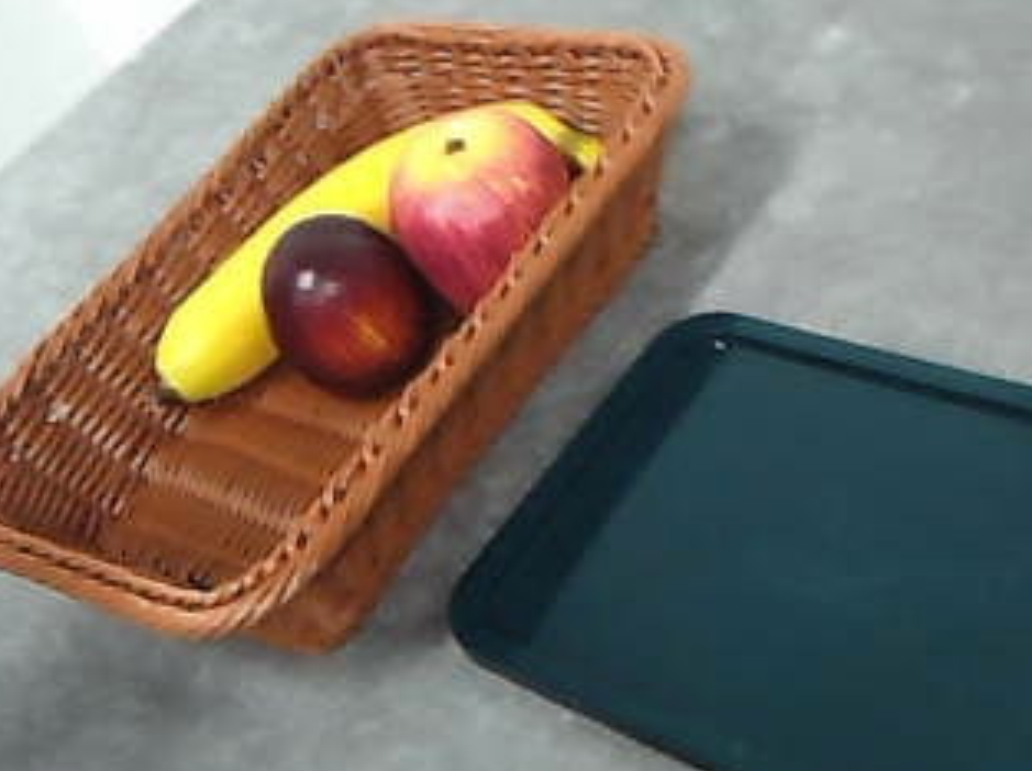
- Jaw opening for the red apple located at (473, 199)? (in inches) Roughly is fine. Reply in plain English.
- The red apple located at (473, 199) has a width of 3in.
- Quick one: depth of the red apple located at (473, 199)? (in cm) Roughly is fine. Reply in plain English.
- The red apple located at (473, 199) sits 53cm from the camera.
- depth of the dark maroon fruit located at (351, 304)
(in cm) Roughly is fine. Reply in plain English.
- The dark maroon fruit located at (351, 304) appears at a camera distance of 53cm.
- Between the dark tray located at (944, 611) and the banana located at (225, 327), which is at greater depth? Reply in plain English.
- Checking the dark tray located at (944, 611) against the banana located at (225, 327), the farther from the camera turns out to be the banana.
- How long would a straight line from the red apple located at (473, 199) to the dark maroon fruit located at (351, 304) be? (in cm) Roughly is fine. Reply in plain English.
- The straight-line distance between the red apple located at (473, 199) and the dark maroon fruit located at (351, 304) is 6cm.
